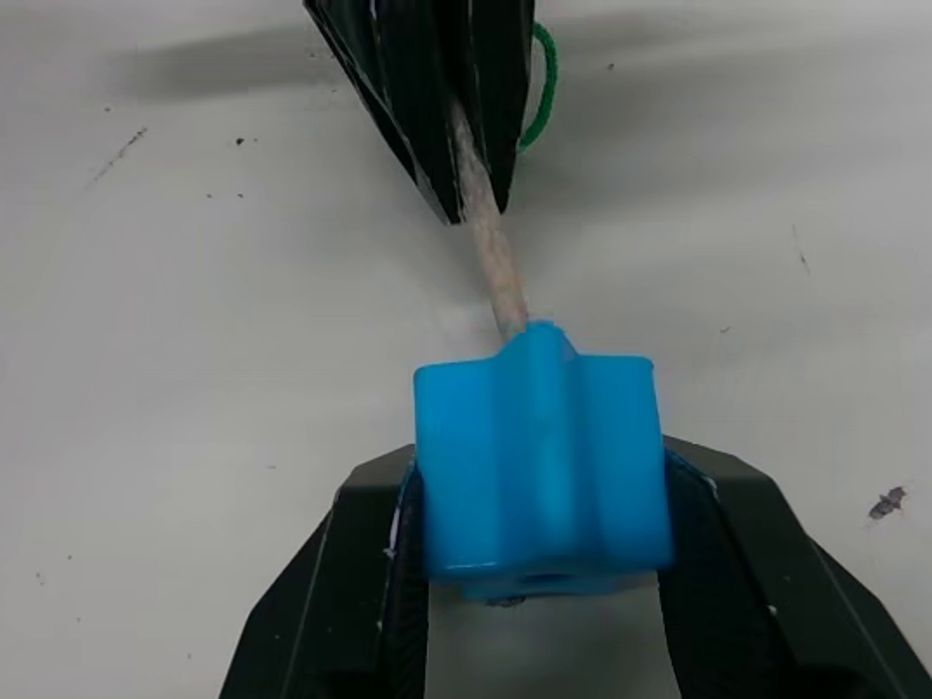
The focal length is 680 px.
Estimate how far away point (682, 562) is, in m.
0.078
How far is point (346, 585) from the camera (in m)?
0.065
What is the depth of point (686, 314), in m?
0.113
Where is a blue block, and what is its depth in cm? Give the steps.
Position in the image: (537, 434)
Edge pixels: (421, 470), (661, 449)
Apparent span = √((661 - 421)² + (470 - 449)²) = 241 px
Physical span ≈ 2.9 cm
Depth = focal length · physical span / apparent span = 680 · 2.9 / 241 = 8.2 cm
